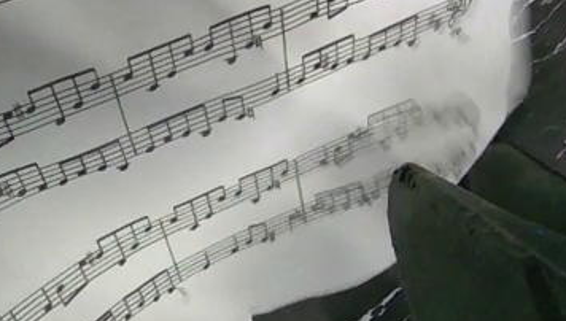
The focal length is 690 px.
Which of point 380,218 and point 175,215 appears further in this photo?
point 380,218

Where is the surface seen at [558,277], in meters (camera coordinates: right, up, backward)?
(0.033, -0.014, -0.089)

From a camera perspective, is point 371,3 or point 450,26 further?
point 450,26

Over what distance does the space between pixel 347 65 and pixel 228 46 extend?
0.037 metres

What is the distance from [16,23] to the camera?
121 millimetres

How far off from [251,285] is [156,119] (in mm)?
89

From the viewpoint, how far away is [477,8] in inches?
7.32

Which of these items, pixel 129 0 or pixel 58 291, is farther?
pixel 58 291

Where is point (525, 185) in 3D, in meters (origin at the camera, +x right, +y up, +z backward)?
(0.078, -0.007, -0.237)

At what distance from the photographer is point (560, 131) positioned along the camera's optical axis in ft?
0.863

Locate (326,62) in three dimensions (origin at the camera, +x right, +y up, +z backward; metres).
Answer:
(0.010, 0.024, -0.172)

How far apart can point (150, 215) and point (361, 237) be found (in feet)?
0.294

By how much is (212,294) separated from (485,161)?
99 mm

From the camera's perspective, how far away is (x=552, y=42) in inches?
8.56

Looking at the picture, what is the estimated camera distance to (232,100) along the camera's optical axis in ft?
0.541

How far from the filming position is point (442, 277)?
4.86 inches

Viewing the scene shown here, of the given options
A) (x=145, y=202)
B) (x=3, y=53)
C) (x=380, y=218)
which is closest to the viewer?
(x=3, y=53)

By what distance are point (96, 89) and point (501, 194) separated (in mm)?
151

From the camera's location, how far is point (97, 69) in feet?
0.453

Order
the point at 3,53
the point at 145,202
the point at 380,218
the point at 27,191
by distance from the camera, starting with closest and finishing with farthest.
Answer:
the point at 3,53 → the point at 27,191 → the point at 145,202 → the point at 380,218

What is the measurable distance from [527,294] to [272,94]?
0.292 ft

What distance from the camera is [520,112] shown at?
9.39 inches

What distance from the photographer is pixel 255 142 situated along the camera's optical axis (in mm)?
179
